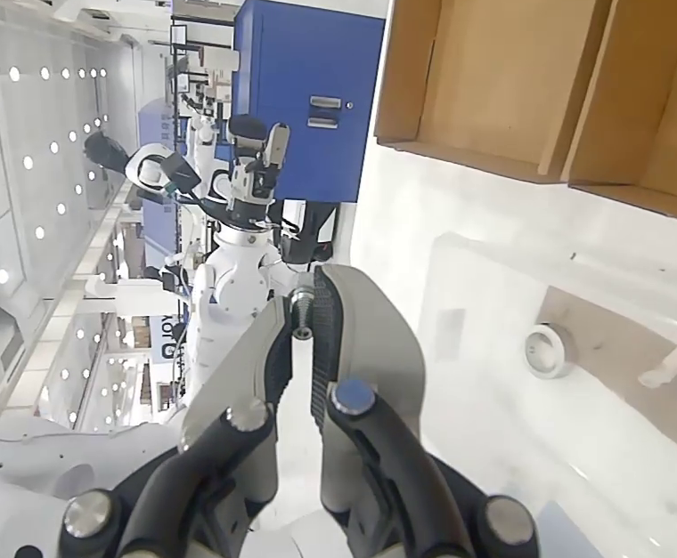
Depth to the point at (77, 407), please.
[A] 257.2 centimetres
[B] 1017.5 centimetres
[C] 511.6 centimetres
[D] 2023.7 centimetres
C
Say the depth of the point at (111, 304).
[A] 351.9 centimetres
[B] 535.6 centimetres
[C] 231.3 centimetres
[D] 152.0 centimetres
B
Hey, which is nearer the camera, the point at (160, 9) or the point at (403, 347)?
[A] the point at (160, 9)
[B] the point at (403, 347)
B
Guess how far the point at (495, 156) is from the lens.
[A] 29.6 centimetres
[B] 46.8 centimetres
[C] 73.9 centimetres
[D] 116.8 centimetres
B
What's the distance from my viewpoint to the point at (673, 95)?
[A] 20.9 centimetres
[B] 31.0 centimetres
B
what is distance of the point at (490, 202) to the camera
[A] 33.6 centimetres
[B] 23.2 centimetres
[C] 48.7 centimetres
C
Please give distance of the point at (77, 407) from the point at (495, 156).
[A] 1364.5 centimetres
[B] 607.6 centimetres
[C] 910.5 centimetres
[D] 405.4 centimetres
B
Quick check: how far is the point at (403, 347) from the point at (673, 95)?
[A] 65.7 centimetres
[B] 32.5 centimetres
B
